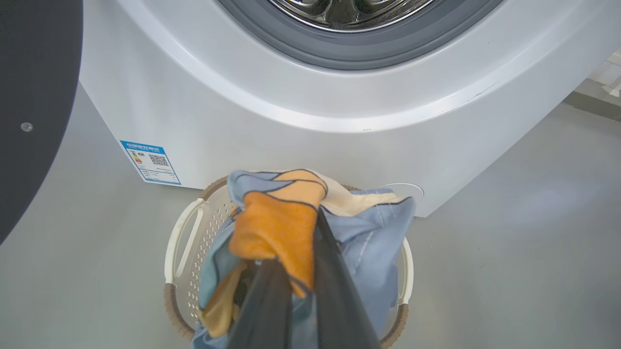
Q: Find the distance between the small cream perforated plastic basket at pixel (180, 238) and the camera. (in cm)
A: Somewhere near 27.4 cm.
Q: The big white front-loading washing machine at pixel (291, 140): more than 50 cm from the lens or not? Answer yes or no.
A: no
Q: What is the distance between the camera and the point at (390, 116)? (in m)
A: Looks like 0.305 m.
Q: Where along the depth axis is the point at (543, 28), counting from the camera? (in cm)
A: I'd estimate 21.4 cm.
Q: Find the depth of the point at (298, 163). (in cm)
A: 36.9 cm.
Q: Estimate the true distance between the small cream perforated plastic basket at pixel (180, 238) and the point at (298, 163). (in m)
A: About 0.185 m.
